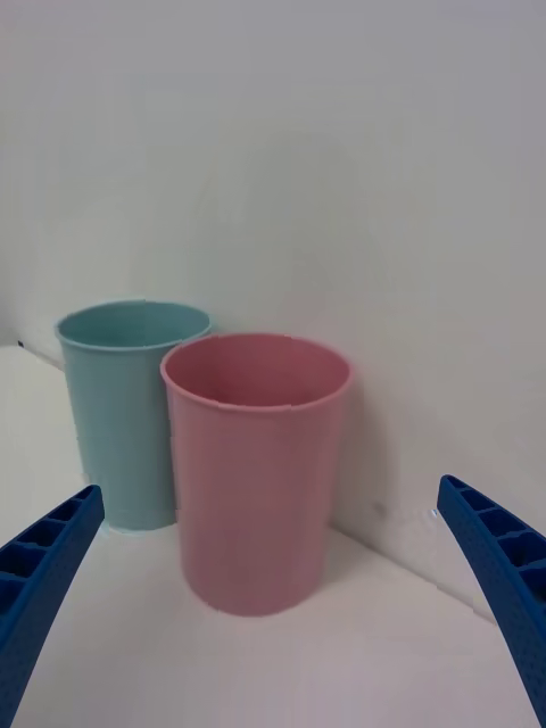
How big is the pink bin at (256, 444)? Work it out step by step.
Physical size ≈ 26.6 cm
Edges: (256, 333), (256, 614)
Size in pixels = 614 - 333 = 281 px
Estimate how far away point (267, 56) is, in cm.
40.1
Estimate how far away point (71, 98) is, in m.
0.60
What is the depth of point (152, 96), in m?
0.51
